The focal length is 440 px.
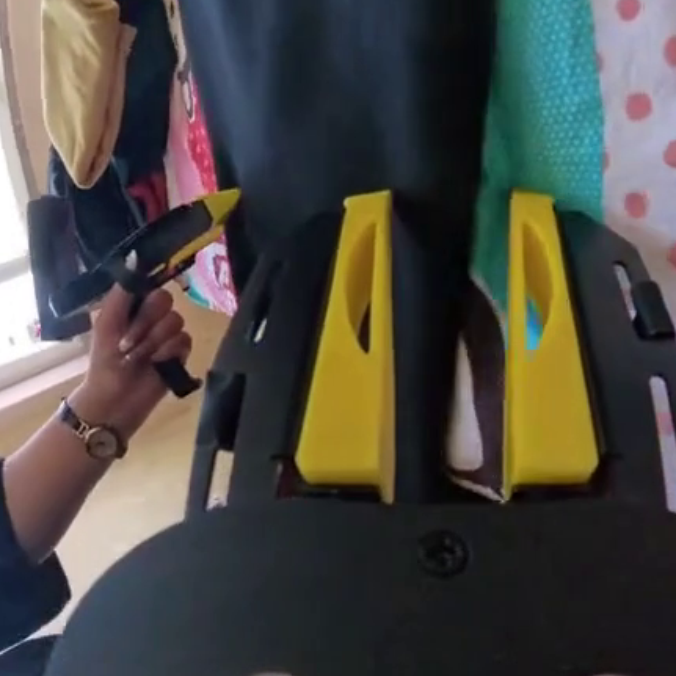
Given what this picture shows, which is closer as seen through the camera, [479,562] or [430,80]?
[479,562]

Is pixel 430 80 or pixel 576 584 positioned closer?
pixel 576 584

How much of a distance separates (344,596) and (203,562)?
0.019 m

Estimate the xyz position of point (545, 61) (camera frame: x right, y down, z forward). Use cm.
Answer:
(6.4, -8.6, 10.8)

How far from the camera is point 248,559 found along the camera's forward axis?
56 millimetres

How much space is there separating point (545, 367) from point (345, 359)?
36mm

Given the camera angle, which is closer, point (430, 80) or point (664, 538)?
point (664, 538)

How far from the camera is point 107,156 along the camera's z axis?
1.554ft

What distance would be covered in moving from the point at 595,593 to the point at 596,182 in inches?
4.78

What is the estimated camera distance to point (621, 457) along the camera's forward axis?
61 mm

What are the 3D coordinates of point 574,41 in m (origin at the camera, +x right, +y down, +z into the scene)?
(0.071, -0.089, 0.099)

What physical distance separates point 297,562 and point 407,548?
14 mm

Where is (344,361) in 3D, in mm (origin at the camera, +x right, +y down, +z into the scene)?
(1, 4, 82)

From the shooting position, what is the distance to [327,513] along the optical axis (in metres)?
0.059

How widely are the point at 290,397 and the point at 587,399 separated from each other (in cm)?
5.2

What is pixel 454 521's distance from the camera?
5.5 centimetres

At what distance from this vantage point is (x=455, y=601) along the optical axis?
0.159ft

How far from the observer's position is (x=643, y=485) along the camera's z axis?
5.7 centimetres

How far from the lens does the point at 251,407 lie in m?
0.080

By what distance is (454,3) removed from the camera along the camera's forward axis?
0.352ft

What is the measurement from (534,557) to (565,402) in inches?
1.16
